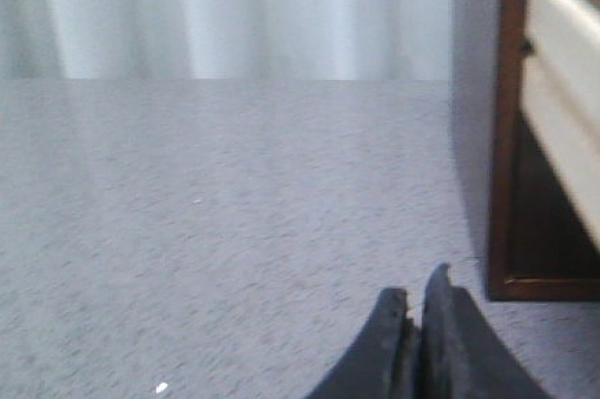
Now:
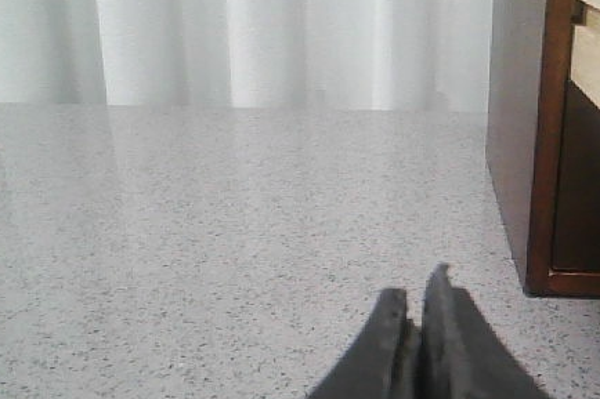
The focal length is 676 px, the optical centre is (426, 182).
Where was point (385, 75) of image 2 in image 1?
[349, 45]
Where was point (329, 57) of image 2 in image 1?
[292, 27]
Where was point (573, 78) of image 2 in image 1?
[523, 108]
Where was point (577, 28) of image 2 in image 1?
[527, 60]
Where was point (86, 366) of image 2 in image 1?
[70, 390]
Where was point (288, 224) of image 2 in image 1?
[257, 223]
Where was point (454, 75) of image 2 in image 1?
[418, 44]
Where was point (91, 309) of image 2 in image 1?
[71, 329]
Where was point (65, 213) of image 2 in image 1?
[35, 215]
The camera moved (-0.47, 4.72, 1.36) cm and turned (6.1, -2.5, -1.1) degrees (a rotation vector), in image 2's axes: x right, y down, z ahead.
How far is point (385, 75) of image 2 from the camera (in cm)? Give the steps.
Same point in image 1: (349, 45)
Lens distortion: small
With the camera's turn undone = (349, 45) rotated by (-6.1, 2.5, 1.1) degrees = (382, 118)
Parallax in y = 118 − 75 = 43 px
Pixels from centre = 118 − 182 = -64 px
Depth = (focal length × move down − pixels from centre × move ahead) / parallax = (676 × 4.72 − (-64) × 1.36) / 43 = (3190.72 − (-87.04)) / 43 = 3277.76 / 43 = 76.2 cm
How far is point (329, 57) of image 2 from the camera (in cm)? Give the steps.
Same point in image 1: (292, 27)
Lens distortion: small
With the camera's turn undone = (292, 27) rotated by (-6.1, 2.5, 1.1) degrees = (327, 100)
Parallax in y = 100 − 57 = 43 px
Pixels from centre = 100 − 182 = -82 px
Depth = (focal length × move down − pixels from centre × move ahead) / parallax = (676 × 4.72 − (-82) × 1.36) / 43 = (3190.72 − (-111.52)) / 43 = 3302.24 / 43 = 76.8 cm
